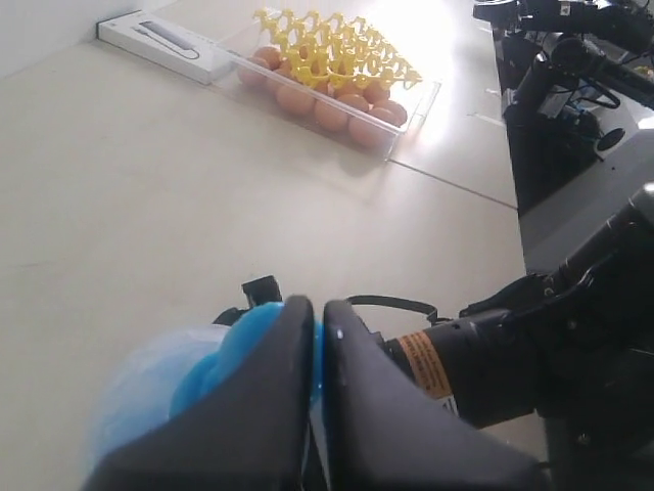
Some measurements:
1. Estimate, in the real 3D scene, the distance from the surface at (647, 376) to the white box near (164, 43). I need it in inches. Don't guess: give "unknown" if it isn't shown.
27.5 inches
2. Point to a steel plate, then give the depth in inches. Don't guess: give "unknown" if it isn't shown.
unknown
